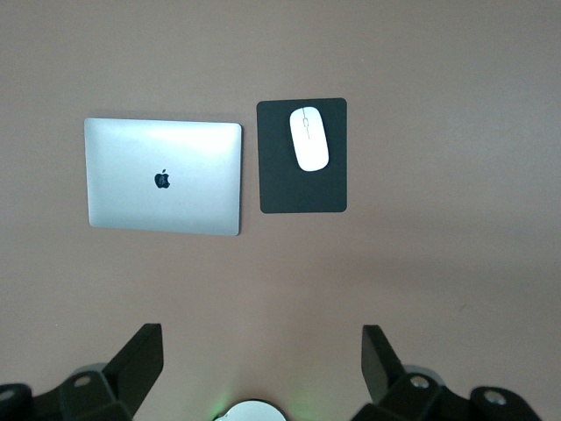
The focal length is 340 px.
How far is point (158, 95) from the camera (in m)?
0.63
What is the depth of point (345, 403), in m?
0.71
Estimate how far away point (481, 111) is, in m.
0.60
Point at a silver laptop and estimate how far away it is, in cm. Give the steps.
Pixel: (160, 175)
Opposite edges: (87, 174), (239, 179)
Apparent size = sqrt((239 - 87)^2 + (179 - 174)^2) = 152 px
Actual size: about 30.4 cm
Distance from the camera = focal length * actual size / apparent size = 340 * 30.4 / 152 = 68.0 cm
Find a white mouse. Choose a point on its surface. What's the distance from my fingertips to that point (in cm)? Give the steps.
Where the fingertips would meet: pixel (261, 342), depth: about 16.4 cm
White mouse: pixel (307, 124), depth: about 60.0 cm
Ahead = object depth - fingertip depth = 60.0 - 16.4 = 43.6 cm
Right of the fingertips: about 5.3 cm
Down from the fingertips: about -22.0 cm
Total distance = sqrt(ahead^2 + right^2 + down^2) = sqrt(43.6^2 + 5.3^2 + (-22.0)^2) = 49.1 cm
